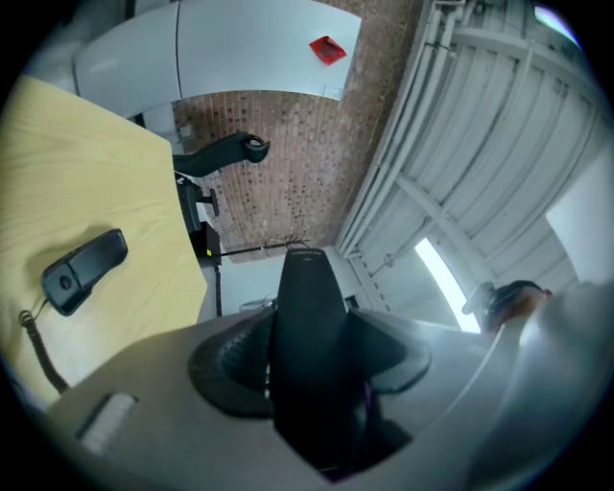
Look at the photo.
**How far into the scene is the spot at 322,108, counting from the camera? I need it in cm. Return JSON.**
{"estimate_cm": 102.7}

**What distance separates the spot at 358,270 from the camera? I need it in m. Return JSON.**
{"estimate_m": 2.700}

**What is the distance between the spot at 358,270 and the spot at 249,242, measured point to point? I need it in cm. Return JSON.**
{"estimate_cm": 204.9}

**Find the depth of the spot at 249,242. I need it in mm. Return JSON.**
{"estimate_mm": 2217}

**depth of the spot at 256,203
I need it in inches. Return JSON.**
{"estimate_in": 66.5}

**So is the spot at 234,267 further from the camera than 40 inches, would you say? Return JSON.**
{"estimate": true}

